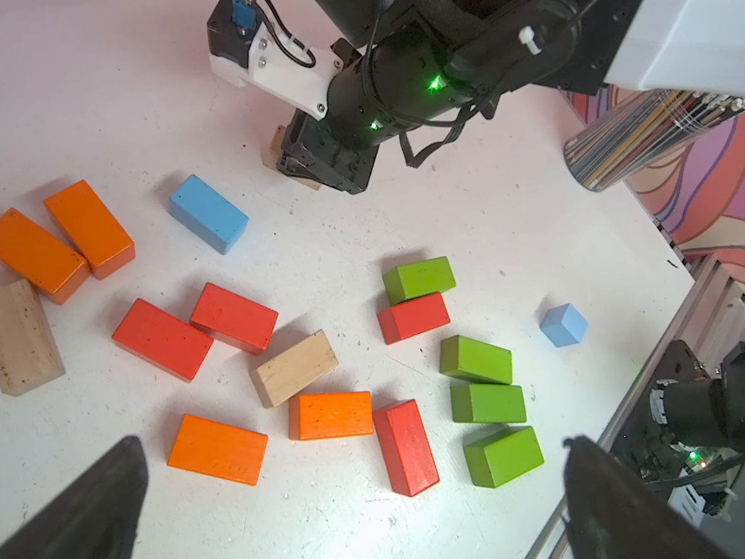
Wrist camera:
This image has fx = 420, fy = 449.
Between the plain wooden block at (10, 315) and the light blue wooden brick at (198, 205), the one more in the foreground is the plain wooden block.
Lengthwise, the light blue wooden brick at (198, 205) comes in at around 6.1 centimetres.
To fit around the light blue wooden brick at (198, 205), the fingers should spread 3.5 centimetres.
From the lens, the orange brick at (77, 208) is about 30.0 centimetres away.
